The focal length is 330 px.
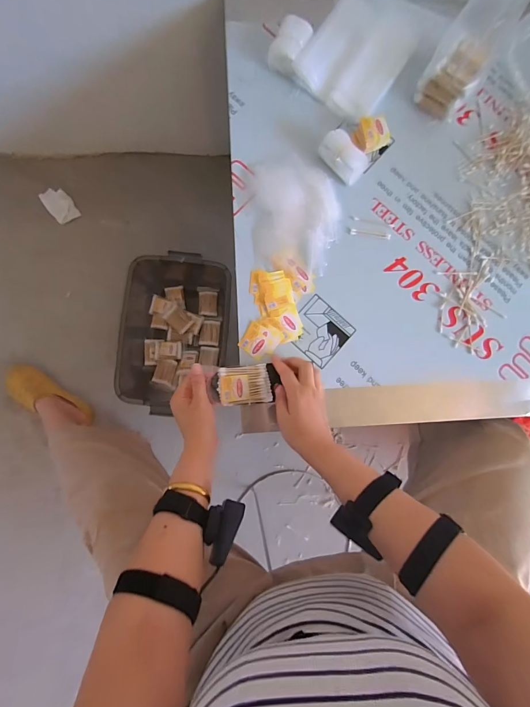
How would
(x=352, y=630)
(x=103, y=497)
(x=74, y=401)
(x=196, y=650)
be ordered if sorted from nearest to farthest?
(x=352, y=630)
(x=196, y=650)
(x=103, y=497)
(x=74, y=401)

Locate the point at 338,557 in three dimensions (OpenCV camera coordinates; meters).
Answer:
(0.106, 0.295, 0.499)

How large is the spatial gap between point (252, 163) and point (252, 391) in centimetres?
39.6

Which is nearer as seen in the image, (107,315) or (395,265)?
(395,265)

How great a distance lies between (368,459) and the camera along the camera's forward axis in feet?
3.351

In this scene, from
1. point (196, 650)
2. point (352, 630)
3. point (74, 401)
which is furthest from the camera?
point (74, 401)

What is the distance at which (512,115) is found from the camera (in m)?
0.605

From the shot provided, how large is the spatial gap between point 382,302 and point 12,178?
4.016ft

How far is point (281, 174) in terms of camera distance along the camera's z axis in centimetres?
55.5

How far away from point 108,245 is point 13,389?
464mm

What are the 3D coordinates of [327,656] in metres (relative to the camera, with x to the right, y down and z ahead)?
(0.042, 0.205, 0.237)

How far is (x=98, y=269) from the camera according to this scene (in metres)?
0.935

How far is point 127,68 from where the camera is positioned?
0.852m

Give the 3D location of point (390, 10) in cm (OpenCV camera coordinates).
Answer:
(23.4, -64.3, 58.3)

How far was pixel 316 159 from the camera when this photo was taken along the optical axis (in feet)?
1.809

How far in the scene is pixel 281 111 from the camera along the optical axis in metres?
0.569

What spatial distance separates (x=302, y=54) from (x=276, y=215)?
294 millimetres

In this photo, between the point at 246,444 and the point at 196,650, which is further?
the point at 246,444

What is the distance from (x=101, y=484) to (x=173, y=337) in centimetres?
46.7

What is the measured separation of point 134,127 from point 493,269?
42.44 inches

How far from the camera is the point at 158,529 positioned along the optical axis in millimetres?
379

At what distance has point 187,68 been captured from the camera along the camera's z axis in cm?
84.1

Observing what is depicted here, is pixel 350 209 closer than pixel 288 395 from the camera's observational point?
No
